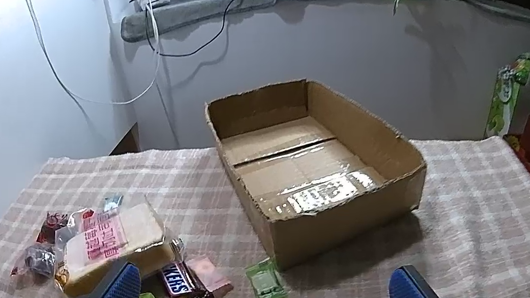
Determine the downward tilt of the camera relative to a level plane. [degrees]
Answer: approximately 31 degrees
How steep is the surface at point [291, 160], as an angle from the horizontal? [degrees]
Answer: approximately 5 degrees
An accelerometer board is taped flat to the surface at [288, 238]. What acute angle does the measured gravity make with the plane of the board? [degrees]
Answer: approximately 3 degrees
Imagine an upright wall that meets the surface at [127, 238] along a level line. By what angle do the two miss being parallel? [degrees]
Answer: approximately 85 degrees
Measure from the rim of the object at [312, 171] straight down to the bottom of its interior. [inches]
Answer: approximately 2.4 inches
